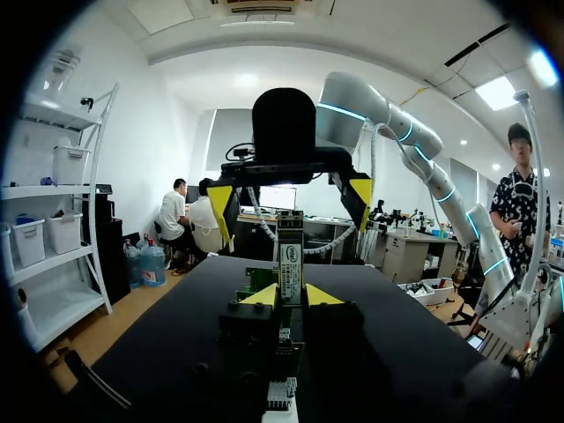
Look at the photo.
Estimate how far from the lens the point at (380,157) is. ~295.6 cm
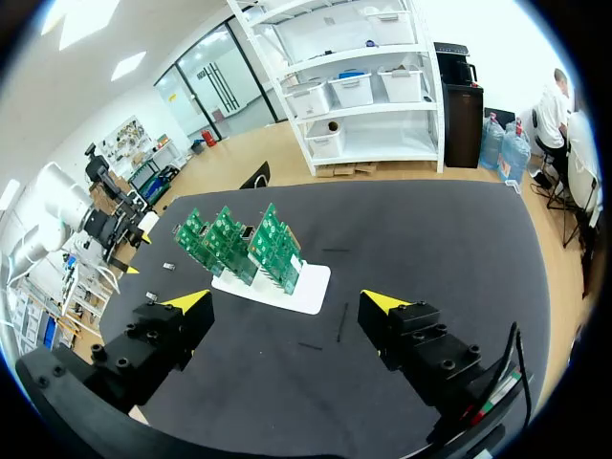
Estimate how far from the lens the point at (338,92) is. ~112.0 cm
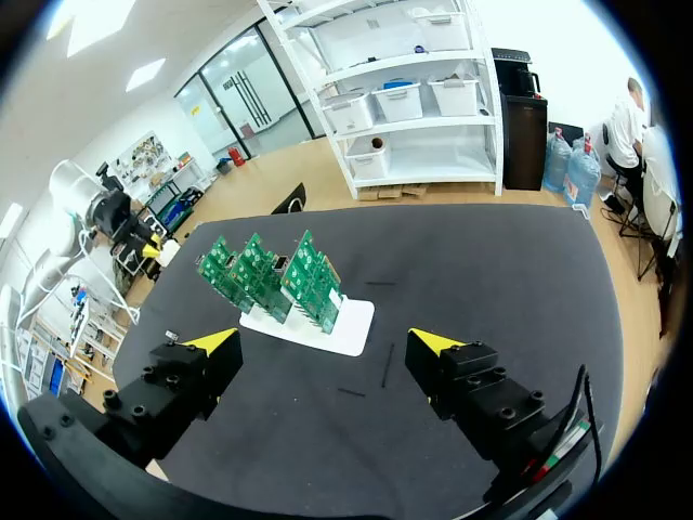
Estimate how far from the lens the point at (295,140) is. ~347.9 cm
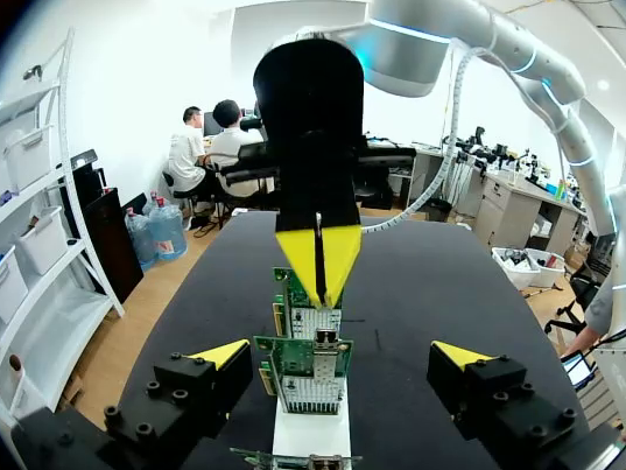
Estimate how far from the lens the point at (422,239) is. ~56.3 cm
